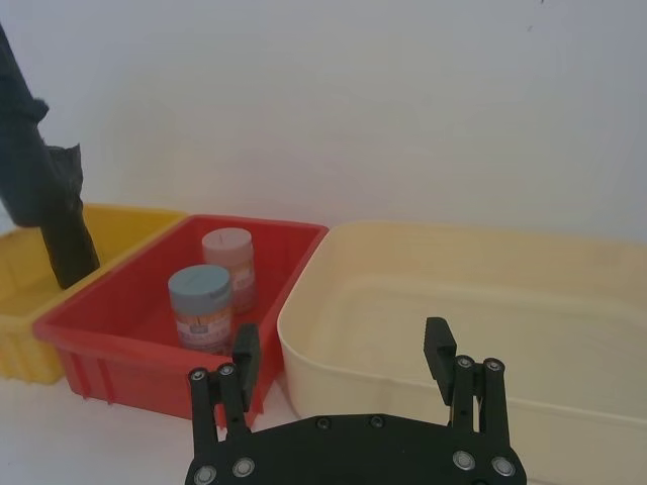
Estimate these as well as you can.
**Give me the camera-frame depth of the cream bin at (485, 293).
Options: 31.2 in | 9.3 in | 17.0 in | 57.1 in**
17.0 in

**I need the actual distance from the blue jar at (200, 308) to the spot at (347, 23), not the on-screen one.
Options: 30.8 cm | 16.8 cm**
30.8 cm

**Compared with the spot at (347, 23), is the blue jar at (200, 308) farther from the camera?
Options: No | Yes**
No

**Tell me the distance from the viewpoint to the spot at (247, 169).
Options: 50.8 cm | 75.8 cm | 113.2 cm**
50.8 cm

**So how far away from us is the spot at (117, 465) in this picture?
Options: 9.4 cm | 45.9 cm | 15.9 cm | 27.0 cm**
27.0 cm

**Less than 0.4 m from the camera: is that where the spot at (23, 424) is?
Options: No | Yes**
Yes

